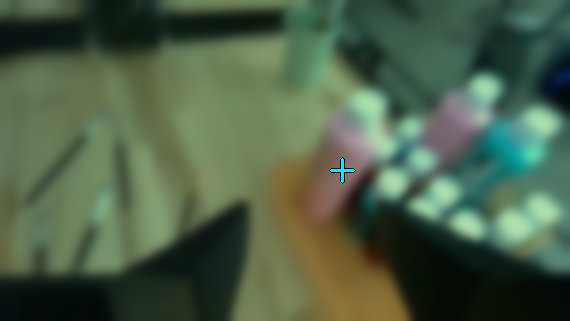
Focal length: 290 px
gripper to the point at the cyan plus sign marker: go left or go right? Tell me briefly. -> right
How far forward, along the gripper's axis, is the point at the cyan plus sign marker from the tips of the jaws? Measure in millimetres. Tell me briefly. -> 136 mm more.
